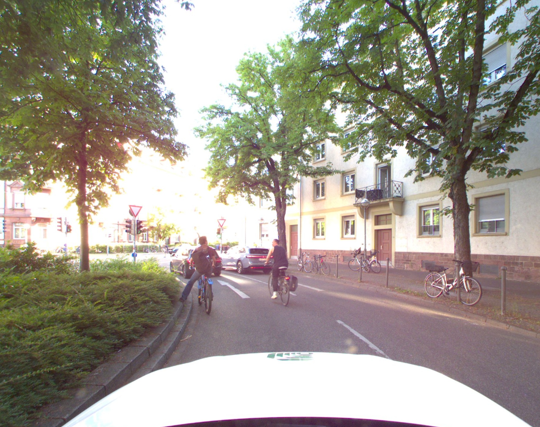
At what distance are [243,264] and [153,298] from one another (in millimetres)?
10016

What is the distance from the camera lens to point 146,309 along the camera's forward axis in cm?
449

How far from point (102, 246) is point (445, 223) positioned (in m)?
42.2

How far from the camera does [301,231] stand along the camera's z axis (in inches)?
929

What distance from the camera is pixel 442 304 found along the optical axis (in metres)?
6.66

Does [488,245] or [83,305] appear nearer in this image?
[83,305]

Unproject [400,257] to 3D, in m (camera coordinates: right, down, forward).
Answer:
(7.43, 2.46, 15.47)

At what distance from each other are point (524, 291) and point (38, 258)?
14.3 metres

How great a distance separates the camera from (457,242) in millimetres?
8695

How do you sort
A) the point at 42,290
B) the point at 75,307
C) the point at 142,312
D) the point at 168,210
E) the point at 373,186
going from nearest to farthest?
the point at 75,307, the point at 142,312, the point at 42,290, the point at 373,186, the point at 168,210

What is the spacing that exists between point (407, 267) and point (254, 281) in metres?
8.87

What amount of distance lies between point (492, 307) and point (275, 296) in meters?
5.21

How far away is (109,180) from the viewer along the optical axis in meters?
10.3

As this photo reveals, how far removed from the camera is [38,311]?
11.4 ft

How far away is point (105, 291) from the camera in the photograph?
479 cm

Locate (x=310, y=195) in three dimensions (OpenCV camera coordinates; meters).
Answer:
(3.41, -1.41, 23.10)

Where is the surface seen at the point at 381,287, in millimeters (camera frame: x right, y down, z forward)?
(3960, 2562, 9511)

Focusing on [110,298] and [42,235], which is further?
[42,235]

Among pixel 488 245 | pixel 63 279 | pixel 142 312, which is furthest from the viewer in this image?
pixel 488 245

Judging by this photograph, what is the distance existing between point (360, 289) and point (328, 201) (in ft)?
41.1

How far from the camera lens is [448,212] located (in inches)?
391

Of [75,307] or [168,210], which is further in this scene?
[168,210]

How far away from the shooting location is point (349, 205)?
1945 cm
